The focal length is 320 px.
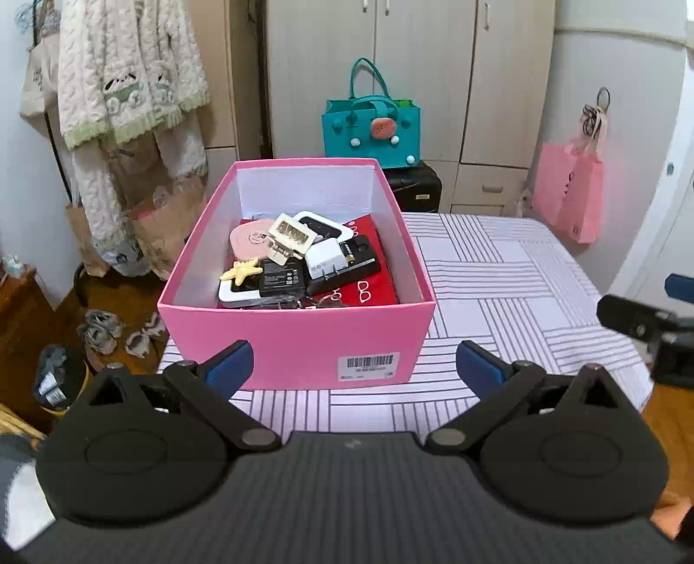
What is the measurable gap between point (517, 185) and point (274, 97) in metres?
1.045

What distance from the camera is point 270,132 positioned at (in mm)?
1058

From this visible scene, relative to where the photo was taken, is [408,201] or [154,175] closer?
[408,201]

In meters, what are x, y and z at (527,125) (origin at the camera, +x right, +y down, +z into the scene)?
(0.710, -0.576, 1.073)

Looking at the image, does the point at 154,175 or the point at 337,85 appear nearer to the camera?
the point at 337,85

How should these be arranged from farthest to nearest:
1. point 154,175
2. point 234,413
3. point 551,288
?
1. point 154,175
2. point 551,288
3. point 234,413

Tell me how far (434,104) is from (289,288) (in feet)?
3.239

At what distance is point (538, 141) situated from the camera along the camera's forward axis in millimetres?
1137

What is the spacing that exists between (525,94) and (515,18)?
0.314 metres

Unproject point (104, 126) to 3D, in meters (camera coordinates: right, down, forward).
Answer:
(-0.633, -0.367, 0.594)

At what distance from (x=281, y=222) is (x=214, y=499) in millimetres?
355

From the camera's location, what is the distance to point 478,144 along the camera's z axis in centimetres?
113.1

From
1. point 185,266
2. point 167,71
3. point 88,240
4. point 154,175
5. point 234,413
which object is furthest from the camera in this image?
point 154,175

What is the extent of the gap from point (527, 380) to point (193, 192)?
1.239 metres

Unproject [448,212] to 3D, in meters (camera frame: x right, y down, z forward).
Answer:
(0.417, -0.239, 1.323)

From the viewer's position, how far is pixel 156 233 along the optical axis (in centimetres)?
98.2

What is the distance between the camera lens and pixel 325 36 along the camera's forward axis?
0.856 metres

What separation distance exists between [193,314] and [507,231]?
510mm

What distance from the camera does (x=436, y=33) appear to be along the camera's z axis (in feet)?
2.810

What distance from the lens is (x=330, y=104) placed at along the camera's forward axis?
0.945 m

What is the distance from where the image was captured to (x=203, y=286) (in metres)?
0.306

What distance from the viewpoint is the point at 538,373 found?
0.082 metres
